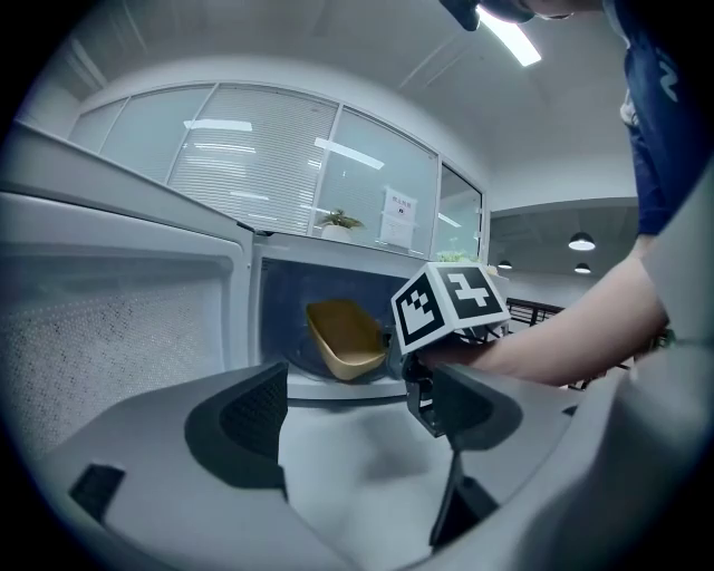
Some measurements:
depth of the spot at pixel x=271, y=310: 0.37 m.
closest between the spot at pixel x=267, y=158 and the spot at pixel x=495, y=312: The spot at pixel x=495, y=312.
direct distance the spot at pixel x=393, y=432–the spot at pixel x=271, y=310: 0.34 m.
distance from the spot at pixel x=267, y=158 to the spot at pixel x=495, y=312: 1.40 m.
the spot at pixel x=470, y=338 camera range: 0.13 m.
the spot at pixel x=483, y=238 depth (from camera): 1.89 m.
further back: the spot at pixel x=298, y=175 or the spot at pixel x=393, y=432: The spot at pixel x=298, y=175.
